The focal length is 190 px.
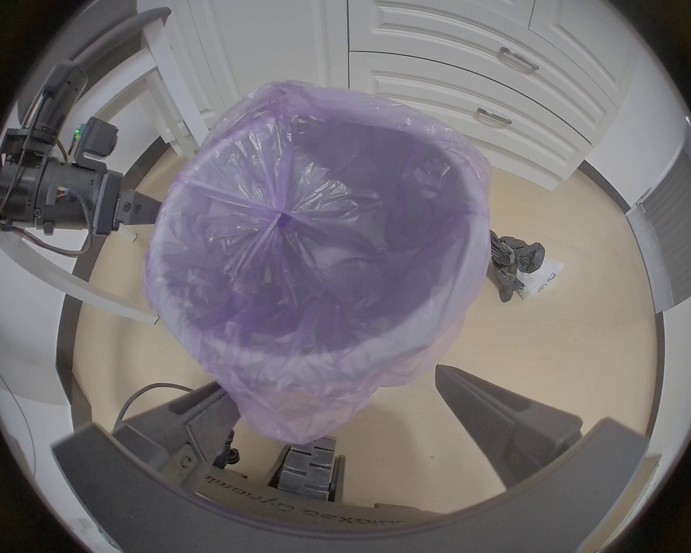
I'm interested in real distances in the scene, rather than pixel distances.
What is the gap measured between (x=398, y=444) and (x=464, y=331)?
8.72 inches

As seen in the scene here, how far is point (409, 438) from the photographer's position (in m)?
0.232

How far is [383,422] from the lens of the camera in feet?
0.802

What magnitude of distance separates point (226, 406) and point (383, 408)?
0.270 metres

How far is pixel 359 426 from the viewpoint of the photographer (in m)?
0.243

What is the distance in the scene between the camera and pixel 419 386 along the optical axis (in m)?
0.263

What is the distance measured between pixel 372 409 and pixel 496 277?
353 millimetres

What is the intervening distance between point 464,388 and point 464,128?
2.101 ft

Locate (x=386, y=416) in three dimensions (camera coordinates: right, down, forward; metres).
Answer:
(0.064, 0.218, 0.248)

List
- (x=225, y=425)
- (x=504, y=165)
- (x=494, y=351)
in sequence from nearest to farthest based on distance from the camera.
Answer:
(x=225, y=425) → (x=494, y=351) → (x=504, y=165)

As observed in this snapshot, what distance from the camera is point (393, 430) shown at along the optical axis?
238 mm

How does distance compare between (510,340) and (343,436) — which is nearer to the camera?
(343,436)

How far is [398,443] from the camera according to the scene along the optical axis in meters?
0.229

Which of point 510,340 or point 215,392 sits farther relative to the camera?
point 510,340

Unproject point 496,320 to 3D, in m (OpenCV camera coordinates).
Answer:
(0.291, 0.085, 0.296)

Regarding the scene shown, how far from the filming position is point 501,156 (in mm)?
424

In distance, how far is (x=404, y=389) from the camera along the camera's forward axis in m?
0.262

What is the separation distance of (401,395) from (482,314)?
8.32 inches

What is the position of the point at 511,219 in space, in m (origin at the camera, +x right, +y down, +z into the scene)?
(0.450, -0.155, 0.388)

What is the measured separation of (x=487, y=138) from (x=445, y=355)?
0.606m

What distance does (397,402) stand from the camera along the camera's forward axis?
10.05 inches

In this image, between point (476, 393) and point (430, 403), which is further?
point (430, 403)

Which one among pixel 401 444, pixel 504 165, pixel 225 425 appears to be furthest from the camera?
pixel 504 165
